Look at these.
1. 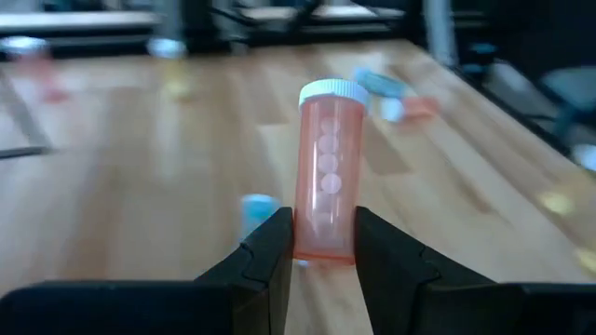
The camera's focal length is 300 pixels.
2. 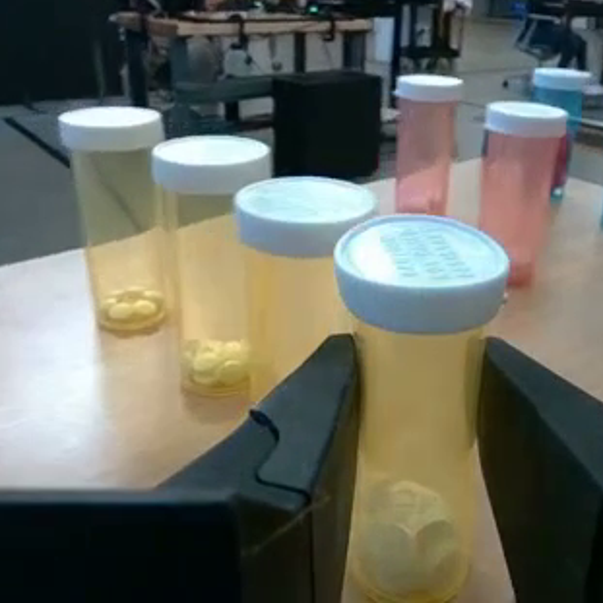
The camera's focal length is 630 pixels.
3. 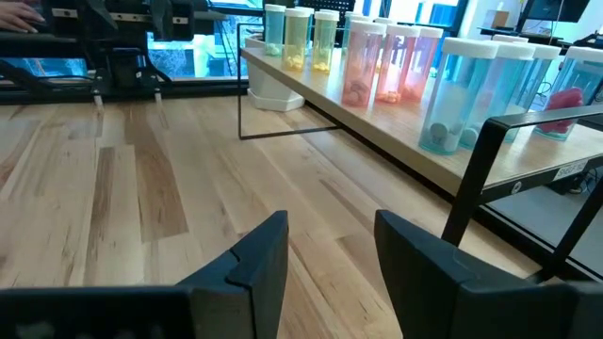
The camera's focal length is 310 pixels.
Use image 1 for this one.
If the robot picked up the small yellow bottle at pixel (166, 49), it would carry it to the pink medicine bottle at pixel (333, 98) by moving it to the right in the frame.
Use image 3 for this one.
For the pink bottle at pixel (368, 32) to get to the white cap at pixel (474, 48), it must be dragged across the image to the right.
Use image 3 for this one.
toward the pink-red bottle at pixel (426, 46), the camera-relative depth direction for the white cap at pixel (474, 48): farther
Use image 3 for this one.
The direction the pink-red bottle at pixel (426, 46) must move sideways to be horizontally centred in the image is left.
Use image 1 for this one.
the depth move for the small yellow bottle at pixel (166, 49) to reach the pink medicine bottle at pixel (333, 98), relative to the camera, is closer
